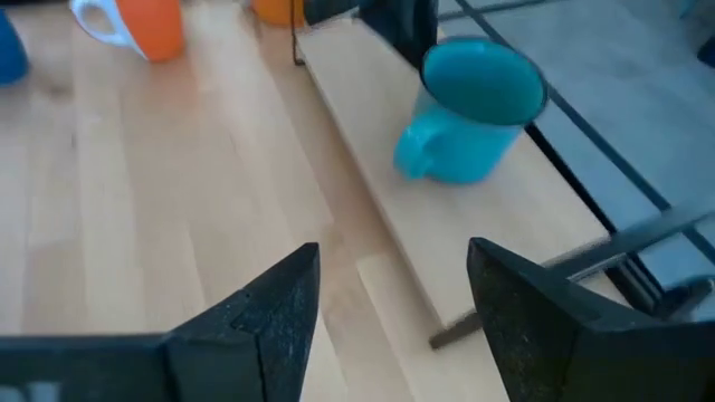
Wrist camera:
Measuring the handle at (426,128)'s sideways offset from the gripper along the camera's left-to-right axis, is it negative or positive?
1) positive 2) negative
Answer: 1
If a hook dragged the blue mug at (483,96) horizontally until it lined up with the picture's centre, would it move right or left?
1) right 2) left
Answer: 2
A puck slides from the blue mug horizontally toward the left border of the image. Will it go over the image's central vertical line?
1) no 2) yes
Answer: 2
